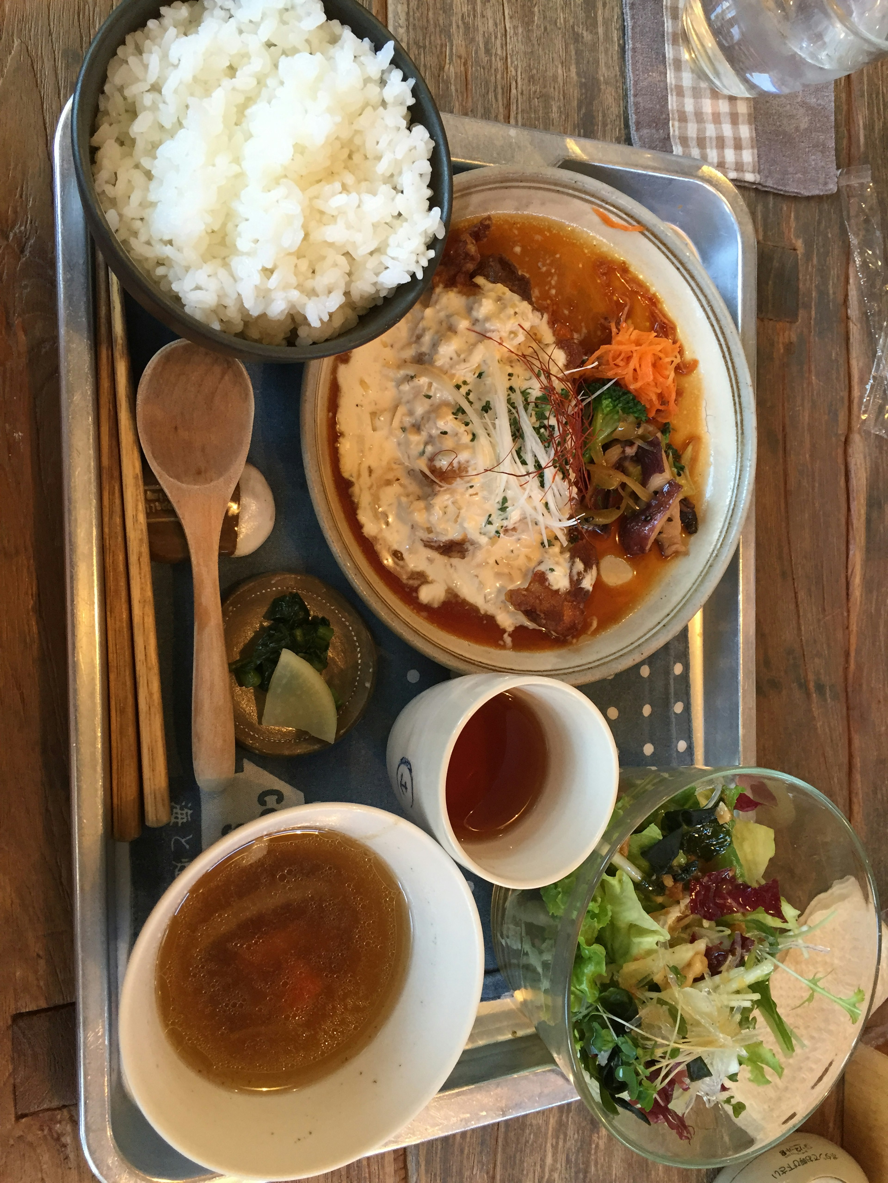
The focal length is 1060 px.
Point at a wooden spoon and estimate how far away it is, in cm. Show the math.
Location: (200, 497)
Opposite edges: (186, 341), (218, 788)
Apparent span = √((218 − 186)² + (788 − 341)²) = 448 px
Real span ≈ 16.5 cm
Distance from the camera = focal length × real span ÷ apparent span = 1060 × 16.5 ÷ 448 = 39.0 cm
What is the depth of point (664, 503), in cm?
46.5
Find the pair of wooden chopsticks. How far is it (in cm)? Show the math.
Location: (129, 583)
Opposite edges: (101, 262), (139, 829)
Apparent span = √((139 − 101)² + (829 − 262)²) = 568 px
Real span ≈ 21.0 cm
Distance from the camera = focal length × real span ÷ apparent span = 1060 × 21.0 ÷ 568 = 39.2 cm
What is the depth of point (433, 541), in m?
0.45
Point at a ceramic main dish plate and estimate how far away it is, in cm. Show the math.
Location: (718, 424)
Opposite edges: (515, 669), (647, 211)
Apparent span = √((647 − 515)² + (669 − 211)²) = 477 px
Real span ≈ 20.8 cm
Distance from the camera = focal length × real span ÷ apparent span = 1060 × 20.8 ÷ 477 = 46.2 cm
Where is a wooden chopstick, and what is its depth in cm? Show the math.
Location: (115, 586)
Opposite edges: (101, 259), (124, 841)
Apparent span = √((124 − 101)² + (841 − 259)²) = 582 px
Real span ≈ 21.5 cm
Distance from the camera = focal length × real span ÷ apparent span = 1060 × 21.5 ÷ 582 = 39.2 cm
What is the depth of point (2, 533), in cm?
40.9
